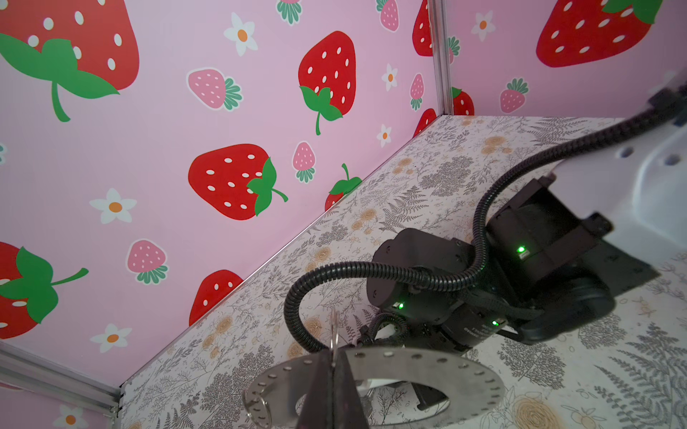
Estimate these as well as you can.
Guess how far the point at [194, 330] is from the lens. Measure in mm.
About 552 millimetres.
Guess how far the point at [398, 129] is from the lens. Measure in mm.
About 773 millimetres.
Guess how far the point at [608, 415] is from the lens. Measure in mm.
About 239 millimetres.
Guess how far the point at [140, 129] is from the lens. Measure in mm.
About 433 millimetres.
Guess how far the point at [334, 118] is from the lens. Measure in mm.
About 638 millimetres.
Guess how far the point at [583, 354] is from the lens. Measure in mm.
About 277 millimetres.
